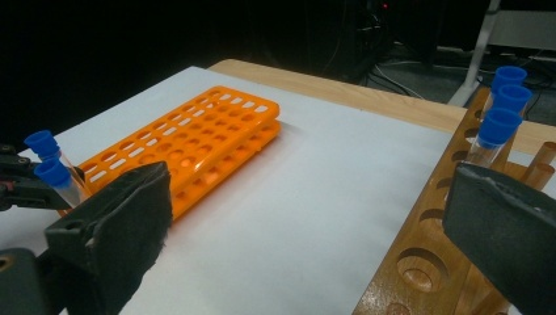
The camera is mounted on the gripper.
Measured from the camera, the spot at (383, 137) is 35 cm away.
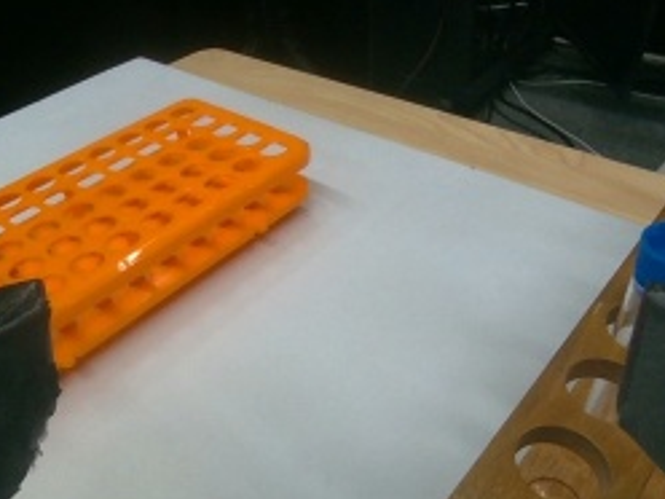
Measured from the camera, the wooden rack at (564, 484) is 22 cm away.
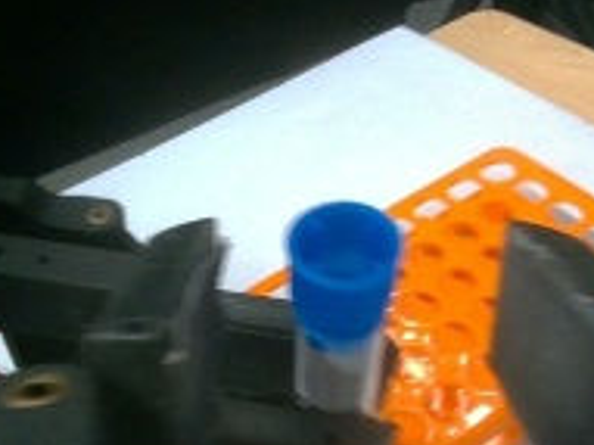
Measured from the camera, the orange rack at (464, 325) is 29 cm away.
